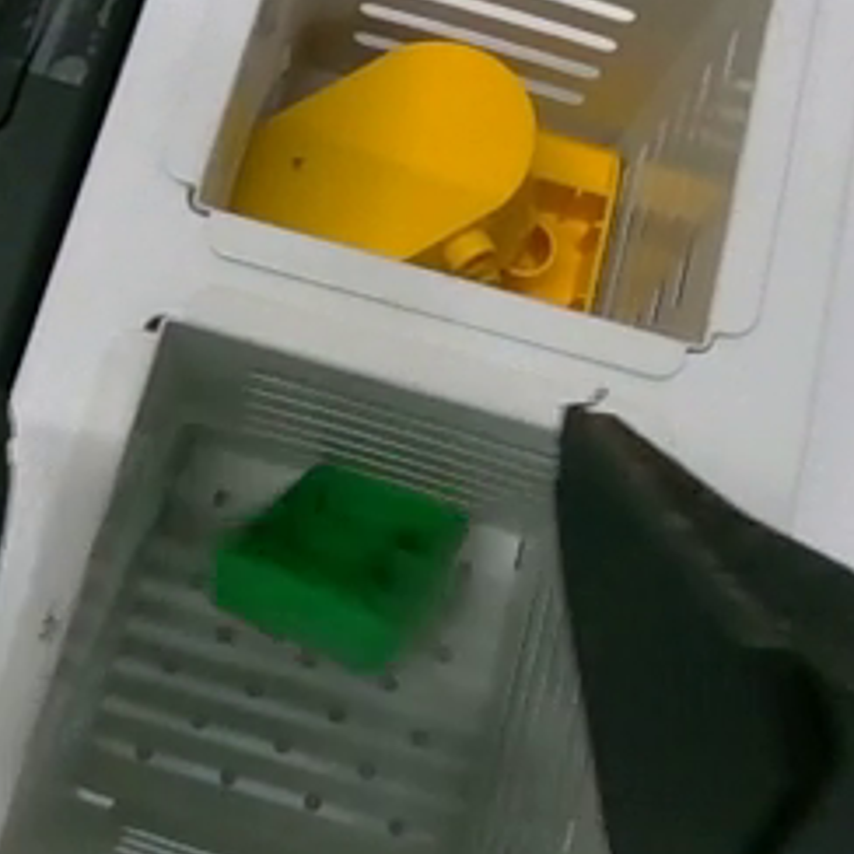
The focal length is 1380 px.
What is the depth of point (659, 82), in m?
0.27
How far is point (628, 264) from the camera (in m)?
0.26
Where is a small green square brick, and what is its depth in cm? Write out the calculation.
Position in the image: (341, 568)
Edge pixels: (247, 521), (440, 604)
Apparent size = √((440 - 247)² + (604 - 521)²) = 210 px
Real size ≈ 3.9 cm
Distance = focal length · real size / apparent size = 1380 · 3.9 / 210 = 25.6 cm
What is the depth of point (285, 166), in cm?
25.5
